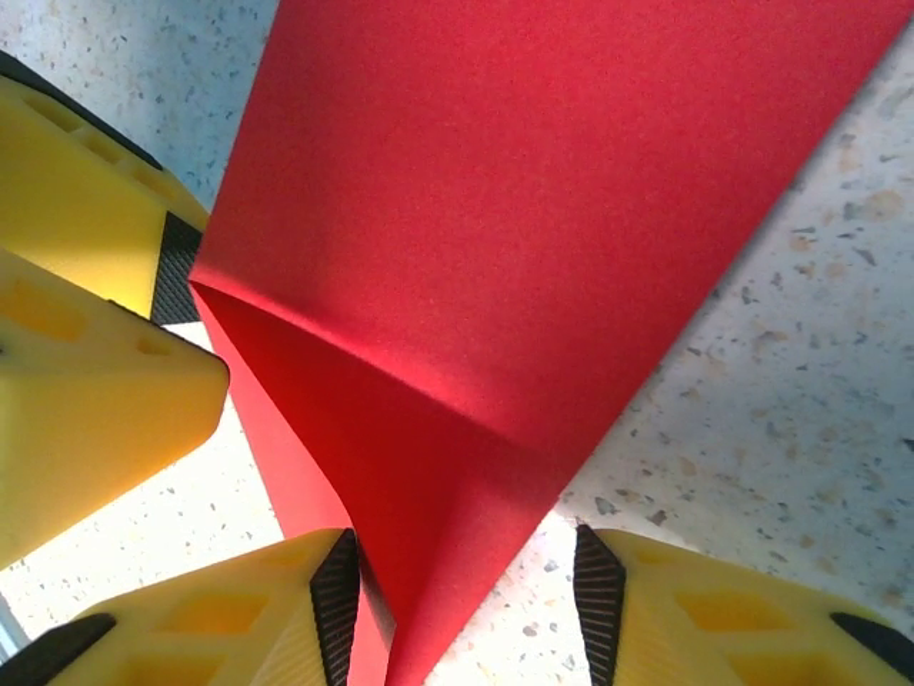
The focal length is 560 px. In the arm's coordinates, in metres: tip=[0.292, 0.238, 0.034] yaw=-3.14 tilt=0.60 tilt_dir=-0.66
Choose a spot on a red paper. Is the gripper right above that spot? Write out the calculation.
Red paper: at (483, 203)
Going straight down, the gripper lands at: (521, 509)
Offset right in the picture ≈ -0.005 m
Offset up in the picture ≈ 0.060 m
Picture right, in the arm's axes = (cos(yaw), sin(yaw)) = (cos(-3.14), sin(-3.14)) = (-1.000, -0.002)
Picture up, in the arm's axes = (-sin(yaw), cos(yaw)) = (0.002, -1.000)
Move = offset right × picture right + offset up × picture up = -0.005 × (-1.000, -0.002) + 0.060 × (0.002, -1.000) = (0.005, -0.060) m
Goal = tip + move = (0.292, 0.238) + (0.005, -0.060) = (0.297, 0.178) m
Distance to move = √(0.005² + (-0.060)²) = 0.060 m
Lined up (within 0.02 m)? 0.060 ≥ 0.02, so no
